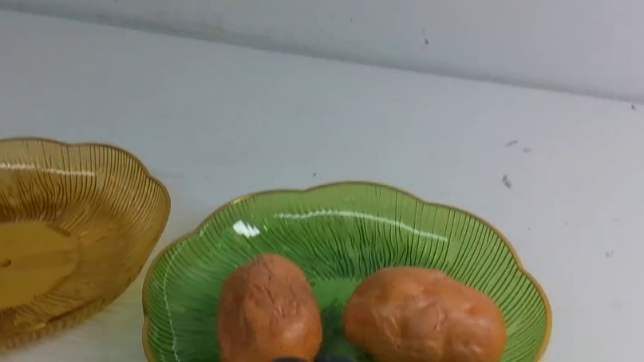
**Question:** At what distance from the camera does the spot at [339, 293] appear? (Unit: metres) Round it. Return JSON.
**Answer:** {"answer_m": 0.49}

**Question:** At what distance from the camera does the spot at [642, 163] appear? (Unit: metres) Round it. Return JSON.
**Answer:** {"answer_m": 0.64}

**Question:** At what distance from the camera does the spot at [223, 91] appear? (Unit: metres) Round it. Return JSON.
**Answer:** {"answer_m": 0.76}

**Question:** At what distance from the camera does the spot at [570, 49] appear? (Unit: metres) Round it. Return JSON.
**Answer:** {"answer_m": 0.74}

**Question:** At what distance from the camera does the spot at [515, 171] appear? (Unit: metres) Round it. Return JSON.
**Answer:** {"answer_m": 0.63}

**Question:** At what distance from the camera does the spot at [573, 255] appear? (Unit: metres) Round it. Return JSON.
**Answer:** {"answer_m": 0.53}

